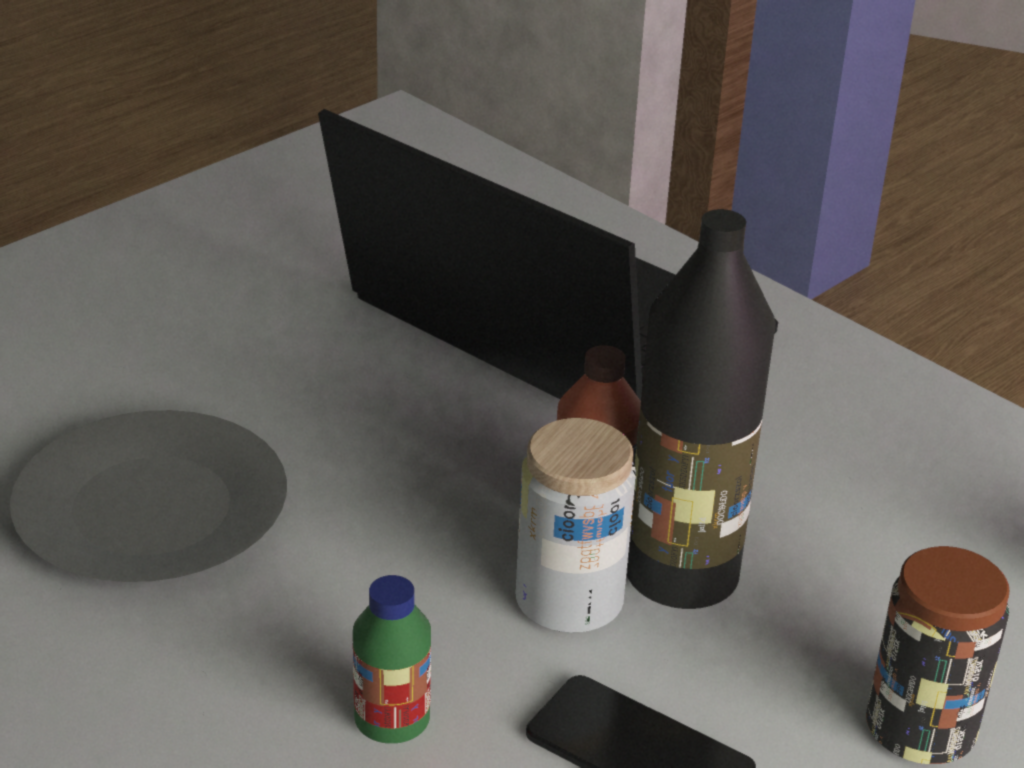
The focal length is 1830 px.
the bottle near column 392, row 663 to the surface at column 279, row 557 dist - 0.23 m.
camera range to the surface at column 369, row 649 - 1.21 m.
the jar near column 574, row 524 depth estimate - 1.28 m.
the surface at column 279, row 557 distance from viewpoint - 1.41 m.
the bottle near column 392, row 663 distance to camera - 1.21 m.
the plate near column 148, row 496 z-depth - 1.45 m.
